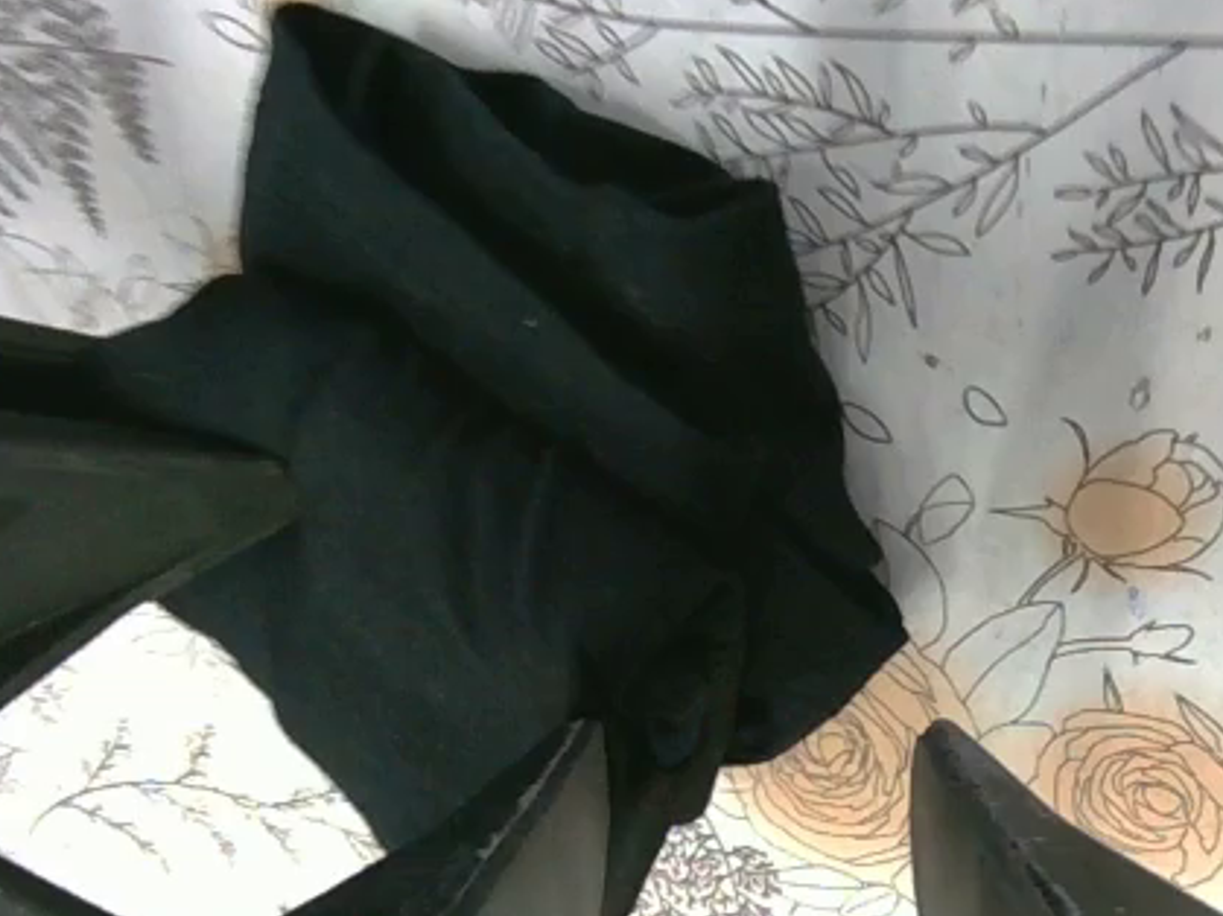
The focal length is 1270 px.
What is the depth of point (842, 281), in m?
0.15
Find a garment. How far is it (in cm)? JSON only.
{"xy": [506, 334], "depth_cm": 15.1}
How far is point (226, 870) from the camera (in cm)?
26.0
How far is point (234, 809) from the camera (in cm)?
25.1
